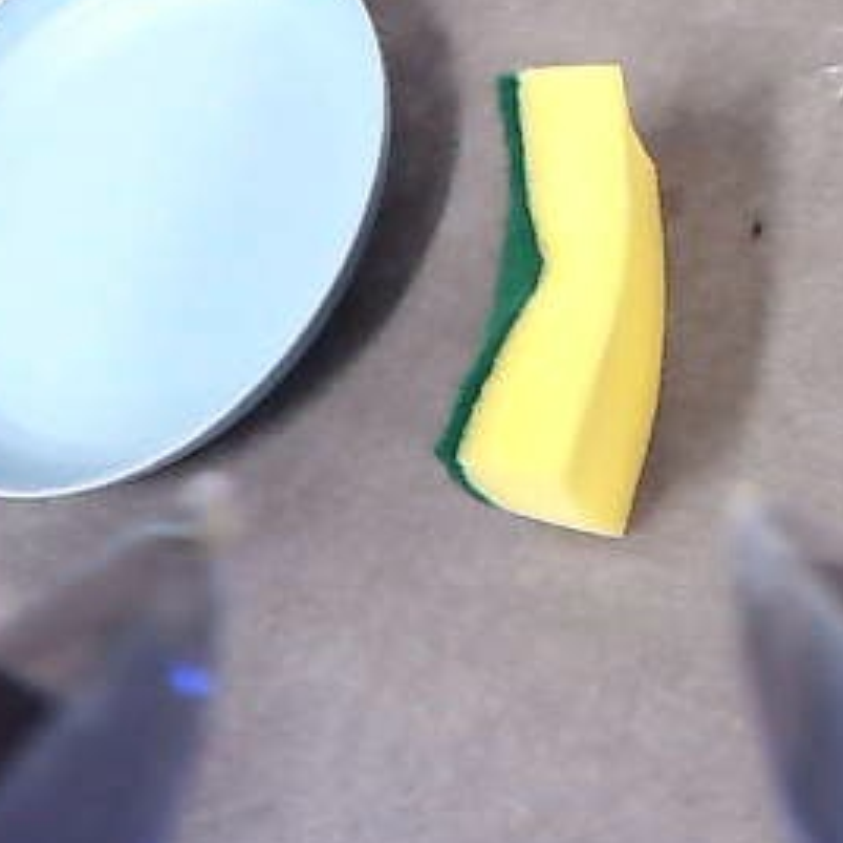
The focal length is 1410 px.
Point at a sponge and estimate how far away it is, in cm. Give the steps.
Location: (555, 416)
Opposite edges: (531, 515), (608, 66)
Apparent span = √((608 - 531)² + (515 - 66)²) = 456 px
Real span ≈ 10.7 cm
Depth = focal length × real span / apparent span = 1410 × 10.7 / 456 = 33.1 cm
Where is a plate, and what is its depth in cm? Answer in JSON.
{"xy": [121, 202], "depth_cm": 46.5}
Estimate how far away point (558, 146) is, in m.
0.330
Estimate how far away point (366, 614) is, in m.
0.376
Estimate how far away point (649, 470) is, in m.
0.359
